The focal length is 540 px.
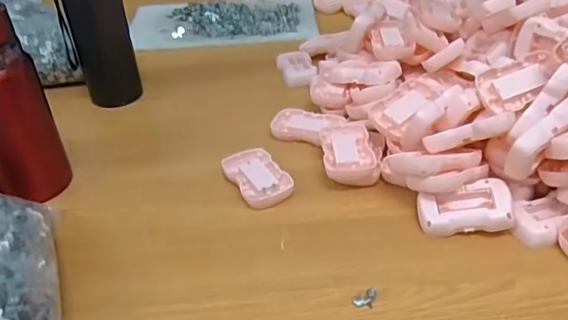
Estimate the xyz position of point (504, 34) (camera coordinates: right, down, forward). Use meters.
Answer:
(0.270, -0.153, 0.653)

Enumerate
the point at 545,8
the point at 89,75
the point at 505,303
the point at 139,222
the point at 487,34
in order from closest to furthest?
the point at 505,303, the point at 139,222, the point at 545,8, the point at 487,34, the point at 89,75

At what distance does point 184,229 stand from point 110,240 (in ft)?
0.238

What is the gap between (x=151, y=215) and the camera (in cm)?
56.7

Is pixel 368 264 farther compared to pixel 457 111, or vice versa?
pixel 457 111

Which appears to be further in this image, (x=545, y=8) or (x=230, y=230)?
(x=545, y=8)

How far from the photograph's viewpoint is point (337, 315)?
454 mm

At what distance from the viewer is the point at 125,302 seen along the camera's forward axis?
0.470 m

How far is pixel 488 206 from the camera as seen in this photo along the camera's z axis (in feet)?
1.706

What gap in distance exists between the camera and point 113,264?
1.658 ft

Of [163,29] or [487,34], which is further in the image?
[163,29]

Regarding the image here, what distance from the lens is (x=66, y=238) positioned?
21.01 inches

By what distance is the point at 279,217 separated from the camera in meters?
0.556

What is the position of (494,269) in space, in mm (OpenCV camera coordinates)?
(188, 98, 475)

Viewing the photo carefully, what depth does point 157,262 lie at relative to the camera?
1.682ft

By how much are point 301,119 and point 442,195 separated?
230 millimetres

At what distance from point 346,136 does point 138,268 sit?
0.270 meters

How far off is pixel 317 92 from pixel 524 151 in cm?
30.3

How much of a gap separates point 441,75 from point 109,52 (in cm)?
44.9

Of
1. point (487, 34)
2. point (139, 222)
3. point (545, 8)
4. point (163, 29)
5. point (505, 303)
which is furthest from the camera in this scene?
point (163, 29)

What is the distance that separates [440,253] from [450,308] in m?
0.063

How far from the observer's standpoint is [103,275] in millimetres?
492

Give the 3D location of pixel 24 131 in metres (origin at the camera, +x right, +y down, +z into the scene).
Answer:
(-0.280, -0.031, 0.583)
